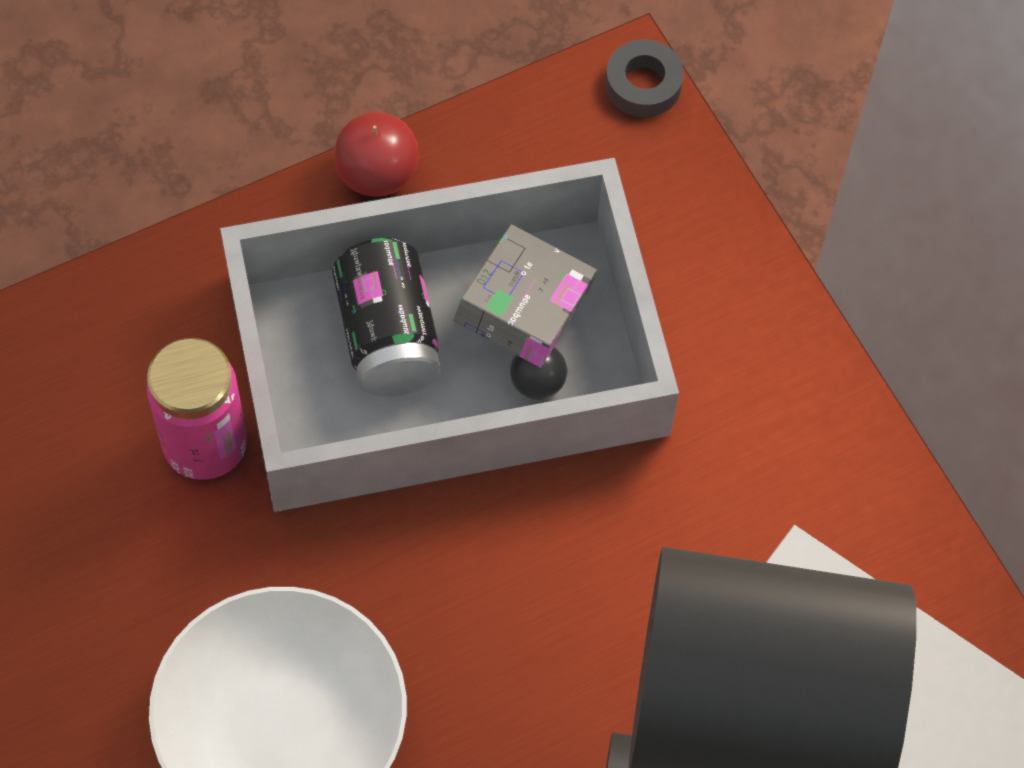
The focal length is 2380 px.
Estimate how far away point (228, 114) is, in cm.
275.0
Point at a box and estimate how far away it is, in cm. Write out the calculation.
Pixel: (525, 295)
Opposite edges: (480, 271), (570, 319)
Size in pixels = sqrt((570 - 480)^2 + (319 - 271)^2) = 102 px
Actual size: about 7.5 cm
Depth = focal length * actual size / size in pixels = 2380 * 7.5 / 102 = 175.0 cm
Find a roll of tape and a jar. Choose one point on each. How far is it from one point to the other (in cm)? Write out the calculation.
Roll of tape: at (653, 61), depth: about 190.4 cm
Jar: at (387, 317), depth: about 173.8 cm
Gap in the image plane: about 29.3 cm
Depth gap = 190.4 - 173.8 = 16.6 cm
Distance = sqrt(gap in the image plane^2 + depth gap^2) = sqrt(29.3^2 + 16.6^2) = 33.7 cm
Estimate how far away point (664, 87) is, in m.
1.887
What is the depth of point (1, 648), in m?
1.696
